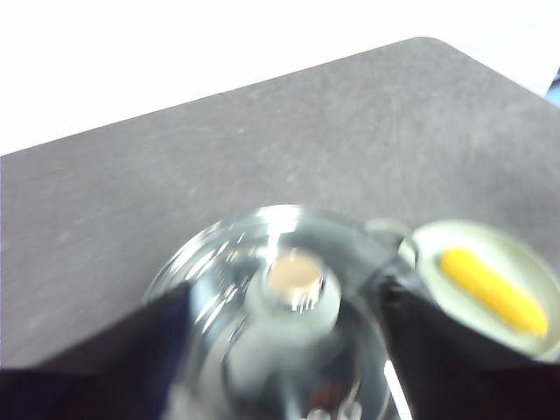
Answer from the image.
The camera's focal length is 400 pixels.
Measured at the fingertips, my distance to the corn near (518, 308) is 42.2cm.
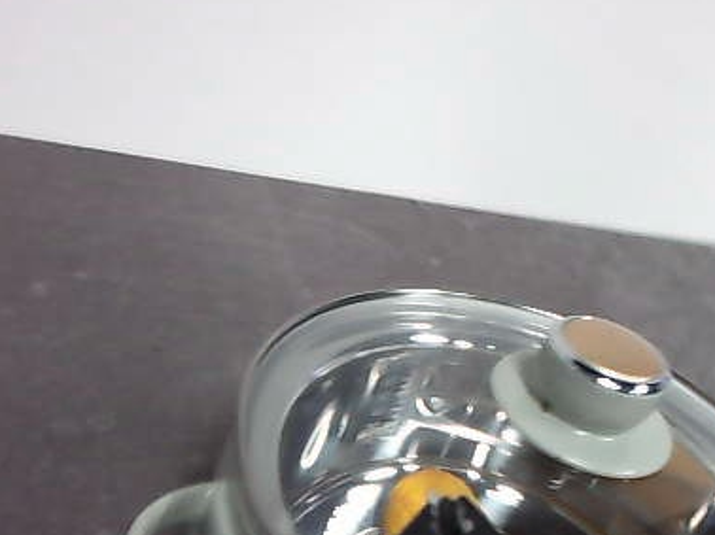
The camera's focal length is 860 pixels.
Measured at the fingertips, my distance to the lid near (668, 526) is 28.4cm.
